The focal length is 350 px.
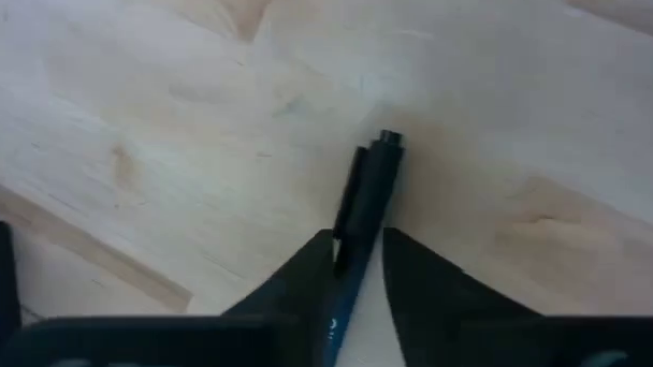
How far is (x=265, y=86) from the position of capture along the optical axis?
0.11 metres

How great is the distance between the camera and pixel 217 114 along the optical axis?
0.372ft

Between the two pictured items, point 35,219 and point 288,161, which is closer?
point 288,161

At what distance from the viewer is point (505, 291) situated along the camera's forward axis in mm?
102

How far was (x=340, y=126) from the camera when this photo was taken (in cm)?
10.6

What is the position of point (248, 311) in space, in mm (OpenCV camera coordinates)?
(-13, 22, 59)

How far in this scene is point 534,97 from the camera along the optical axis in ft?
0.31

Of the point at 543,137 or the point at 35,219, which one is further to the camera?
the point at 35,219

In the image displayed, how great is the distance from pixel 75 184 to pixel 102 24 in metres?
0.06

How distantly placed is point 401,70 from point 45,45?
0.12 m

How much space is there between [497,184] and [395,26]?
0.05 metres

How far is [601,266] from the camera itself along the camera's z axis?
96 millimetres

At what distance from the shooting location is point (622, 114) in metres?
0.09

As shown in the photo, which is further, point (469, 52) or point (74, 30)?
point (74, 30)

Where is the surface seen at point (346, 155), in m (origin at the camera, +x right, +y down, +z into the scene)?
(0.006, -0.009, 0.107)

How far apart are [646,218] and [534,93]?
0.147 feet

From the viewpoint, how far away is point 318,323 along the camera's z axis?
2.66 inches

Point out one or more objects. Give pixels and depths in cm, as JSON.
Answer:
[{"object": "dark pen", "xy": [367, 191], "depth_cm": 10.2}]
